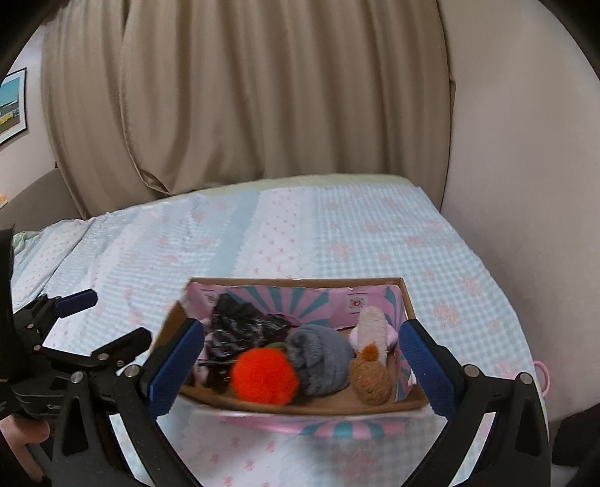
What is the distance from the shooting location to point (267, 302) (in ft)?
1.09

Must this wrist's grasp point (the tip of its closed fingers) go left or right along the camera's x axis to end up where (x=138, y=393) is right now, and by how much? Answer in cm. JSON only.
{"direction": "left", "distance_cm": 5.6}

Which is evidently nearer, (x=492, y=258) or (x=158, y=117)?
(x=492, y=258)

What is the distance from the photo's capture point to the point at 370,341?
0.25 m

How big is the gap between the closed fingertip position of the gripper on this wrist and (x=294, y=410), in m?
0.11

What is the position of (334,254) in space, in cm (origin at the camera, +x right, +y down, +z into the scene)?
(7.3, -0.3, 48.5)

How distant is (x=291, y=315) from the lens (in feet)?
1.11

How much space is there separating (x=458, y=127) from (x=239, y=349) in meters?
0.94

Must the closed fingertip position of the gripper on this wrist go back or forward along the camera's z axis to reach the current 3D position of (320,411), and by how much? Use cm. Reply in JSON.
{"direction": "forward", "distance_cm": 3.8}

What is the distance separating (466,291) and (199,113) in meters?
1.03

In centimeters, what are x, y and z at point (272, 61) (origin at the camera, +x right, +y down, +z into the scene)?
(-10.5, -72.5, 62.6)

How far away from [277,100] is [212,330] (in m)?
0.83

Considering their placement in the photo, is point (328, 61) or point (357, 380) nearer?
point (357, 380)

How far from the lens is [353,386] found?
0.760 ft

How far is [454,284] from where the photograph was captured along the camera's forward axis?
372 millimetres

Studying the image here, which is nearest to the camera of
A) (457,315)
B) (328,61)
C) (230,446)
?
(230,446)

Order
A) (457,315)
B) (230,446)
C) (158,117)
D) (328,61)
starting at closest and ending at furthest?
1. (230,446)
2. (457,315)
3. (328,61)
4. (158,117)

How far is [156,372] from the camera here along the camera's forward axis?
2.53 inches

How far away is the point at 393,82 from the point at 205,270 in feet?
3.08

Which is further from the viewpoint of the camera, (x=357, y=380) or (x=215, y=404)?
(x=357, y=380)

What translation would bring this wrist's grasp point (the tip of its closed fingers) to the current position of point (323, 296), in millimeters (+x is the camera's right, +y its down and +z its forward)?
(29, 17, 175)

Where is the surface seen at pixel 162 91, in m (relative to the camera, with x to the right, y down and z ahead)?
(-0.553, -0.659, 0.619)

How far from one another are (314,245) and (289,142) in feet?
1.80

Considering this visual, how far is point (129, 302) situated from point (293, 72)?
0.92 meters

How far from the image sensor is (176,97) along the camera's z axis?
2.125 ft

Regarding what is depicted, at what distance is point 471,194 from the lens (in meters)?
0.61

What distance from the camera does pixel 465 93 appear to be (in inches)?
18.92
